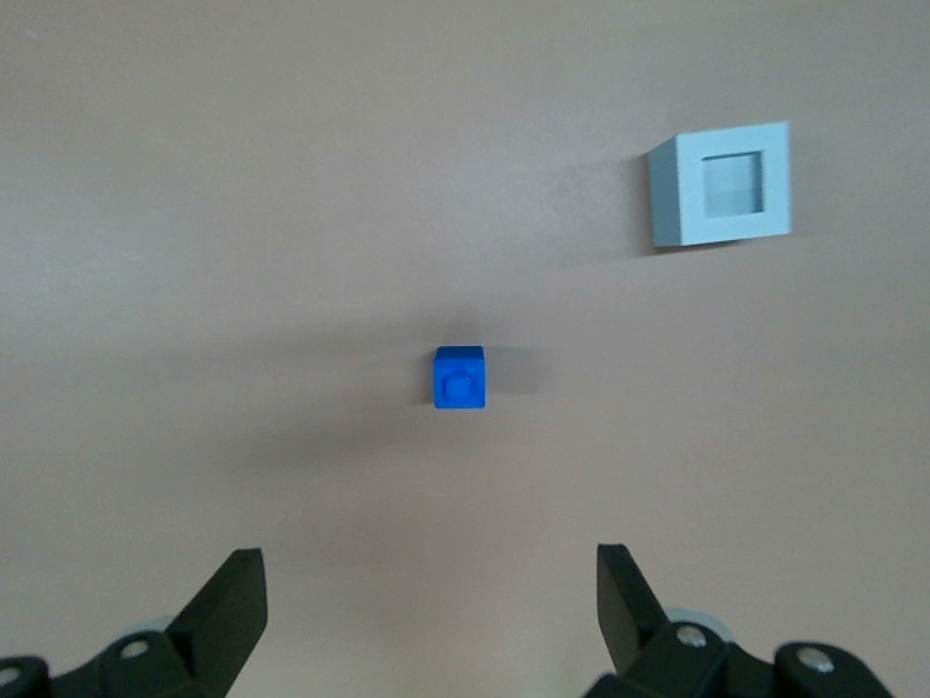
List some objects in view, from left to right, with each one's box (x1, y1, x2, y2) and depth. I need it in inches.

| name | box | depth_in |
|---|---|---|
| blue block | [433, 346, 487, 409] | 19.6 |
| blue block | [648, 122, 790, 247] | 18.5 |

